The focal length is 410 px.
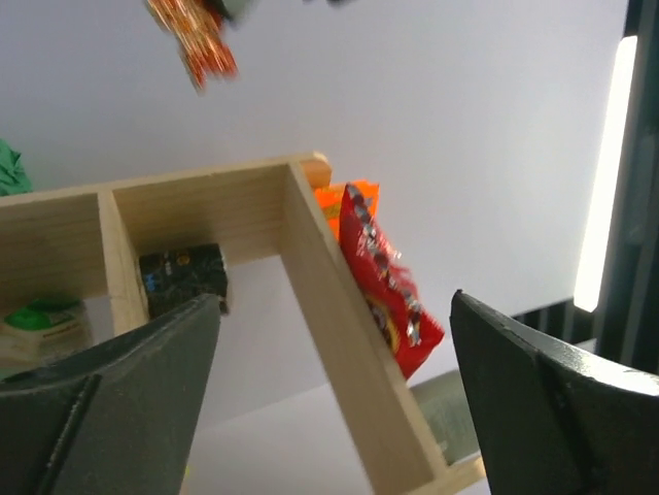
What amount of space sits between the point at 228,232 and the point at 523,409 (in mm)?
507

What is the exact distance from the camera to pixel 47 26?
47.3cm

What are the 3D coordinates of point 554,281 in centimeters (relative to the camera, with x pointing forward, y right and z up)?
(104.1, 56.1, -7.0)

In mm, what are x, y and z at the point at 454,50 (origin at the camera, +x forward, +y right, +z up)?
(698, 203, 354)

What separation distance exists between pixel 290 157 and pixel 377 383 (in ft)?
0.949

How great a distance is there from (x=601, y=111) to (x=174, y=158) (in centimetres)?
91.5

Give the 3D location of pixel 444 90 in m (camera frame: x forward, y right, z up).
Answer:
(0.717, 0.189, 0.290)

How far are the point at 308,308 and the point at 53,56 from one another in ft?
1.454

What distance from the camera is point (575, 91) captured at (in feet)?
2.794

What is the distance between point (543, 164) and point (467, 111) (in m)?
0.253

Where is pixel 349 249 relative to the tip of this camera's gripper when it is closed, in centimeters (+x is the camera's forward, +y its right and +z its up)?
(28.5, 1.4, 2.3)

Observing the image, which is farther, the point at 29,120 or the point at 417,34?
the point at 417,34

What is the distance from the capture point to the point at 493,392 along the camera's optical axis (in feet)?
0.359

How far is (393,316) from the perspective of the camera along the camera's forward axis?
1.244 feet

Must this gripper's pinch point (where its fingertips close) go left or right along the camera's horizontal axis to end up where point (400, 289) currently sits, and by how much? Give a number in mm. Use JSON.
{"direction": "right", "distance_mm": 60}

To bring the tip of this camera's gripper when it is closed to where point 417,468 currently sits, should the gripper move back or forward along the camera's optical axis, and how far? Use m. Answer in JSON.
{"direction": "forward", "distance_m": 0.201}

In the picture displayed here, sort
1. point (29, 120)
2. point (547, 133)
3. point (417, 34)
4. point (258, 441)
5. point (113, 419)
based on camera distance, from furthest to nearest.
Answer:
point (547, 133), point (258, 441), point (417, 34), point (29, 120), point (113, 419)

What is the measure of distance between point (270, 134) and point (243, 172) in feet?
0.524

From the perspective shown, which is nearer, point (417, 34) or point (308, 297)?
point (308, 297)

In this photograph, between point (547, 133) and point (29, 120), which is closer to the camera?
point (29, 120)

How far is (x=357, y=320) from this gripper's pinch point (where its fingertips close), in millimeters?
256

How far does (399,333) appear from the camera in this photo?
1.232 ft

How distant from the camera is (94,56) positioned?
1.638 ft

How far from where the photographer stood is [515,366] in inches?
3.78

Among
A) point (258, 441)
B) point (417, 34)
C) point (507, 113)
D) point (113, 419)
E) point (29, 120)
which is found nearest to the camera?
point (113, 419)

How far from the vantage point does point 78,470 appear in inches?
2.77

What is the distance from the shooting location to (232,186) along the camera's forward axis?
49.3 centimetres
